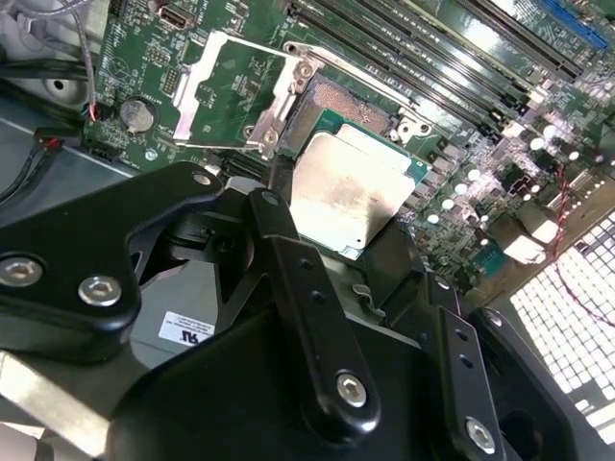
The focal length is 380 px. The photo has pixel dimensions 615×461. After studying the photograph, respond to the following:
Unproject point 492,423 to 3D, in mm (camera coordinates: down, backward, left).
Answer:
(36, -70, -35)

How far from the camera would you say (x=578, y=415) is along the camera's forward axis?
8.8 centimetres

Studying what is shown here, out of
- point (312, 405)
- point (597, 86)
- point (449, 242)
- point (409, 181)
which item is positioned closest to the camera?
point (312, 405)

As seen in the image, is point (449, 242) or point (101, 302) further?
point (449, 242)

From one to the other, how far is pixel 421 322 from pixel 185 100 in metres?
0.146

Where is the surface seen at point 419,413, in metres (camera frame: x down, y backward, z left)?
(0.036, -0.073, -0.022)

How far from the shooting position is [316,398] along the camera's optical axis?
0.058 metres

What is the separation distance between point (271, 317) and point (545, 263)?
0.245m

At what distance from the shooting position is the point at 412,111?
231 millimetres

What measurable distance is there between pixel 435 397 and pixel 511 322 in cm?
22.2

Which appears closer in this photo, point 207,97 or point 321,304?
point 321,304

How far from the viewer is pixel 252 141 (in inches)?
9.42

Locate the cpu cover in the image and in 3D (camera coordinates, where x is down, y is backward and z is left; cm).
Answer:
(189, 91), at (-6.4, -17.8, 5.5)

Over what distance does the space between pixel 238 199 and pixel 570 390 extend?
8.44 inches

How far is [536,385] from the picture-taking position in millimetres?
92

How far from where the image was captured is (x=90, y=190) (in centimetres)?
22.8

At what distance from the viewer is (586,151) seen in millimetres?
241

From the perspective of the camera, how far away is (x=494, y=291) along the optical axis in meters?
0.283
